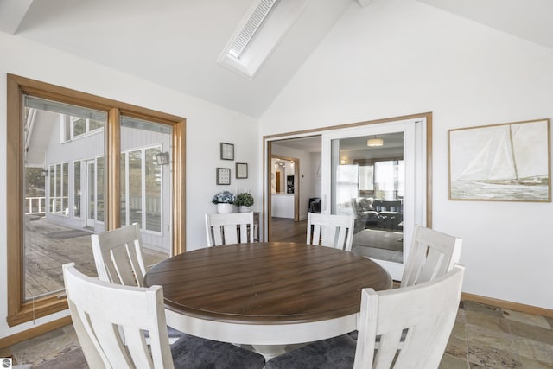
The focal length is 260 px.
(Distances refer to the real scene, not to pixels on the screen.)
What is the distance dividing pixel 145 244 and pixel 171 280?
7.53ft

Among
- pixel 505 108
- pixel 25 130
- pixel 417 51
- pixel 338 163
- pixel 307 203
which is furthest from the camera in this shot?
pixel 307 203

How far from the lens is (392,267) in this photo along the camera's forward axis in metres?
3.39

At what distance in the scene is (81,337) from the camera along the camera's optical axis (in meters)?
0.86

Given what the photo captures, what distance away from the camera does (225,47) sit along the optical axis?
3.05m

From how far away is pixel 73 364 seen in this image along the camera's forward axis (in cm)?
182

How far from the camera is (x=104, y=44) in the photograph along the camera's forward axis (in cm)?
238

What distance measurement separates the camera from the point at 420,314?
2.30ft

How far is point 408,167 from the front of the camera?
3.21m

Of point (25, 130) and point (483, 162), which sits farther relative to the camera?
point (483, 162)

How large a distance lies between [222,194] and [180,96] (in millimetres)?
1381

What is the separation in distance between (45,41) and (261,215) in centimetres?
337

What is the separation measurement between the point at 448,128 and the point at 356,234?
5.76 ft

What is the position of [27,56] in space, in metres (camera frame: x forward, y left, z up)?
(2.10, 1.98, 1.02)

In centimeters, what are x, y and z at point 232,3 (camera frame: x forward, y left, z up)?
(267, 44, 184)

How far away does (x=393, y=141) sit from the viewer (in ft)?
11.1

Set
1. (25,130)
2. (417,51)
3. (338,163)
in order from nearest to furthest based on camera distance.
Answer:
1. (25,130)
2. (417,51)
3. (338,163)

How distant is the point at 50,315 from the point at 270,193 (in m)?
3.16

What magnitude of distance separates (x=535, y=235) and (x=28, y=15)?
468 cm

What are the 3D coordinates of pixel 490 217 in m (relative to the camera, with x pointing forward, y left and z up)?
(2.73, -2.22, -0.34)

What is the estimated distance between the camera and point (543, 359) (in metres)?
1.87

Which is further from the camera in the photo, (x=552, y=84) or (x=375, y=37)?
(x=375, y=37)

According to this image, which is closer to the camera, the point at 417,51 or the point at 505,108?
the point at 505,108
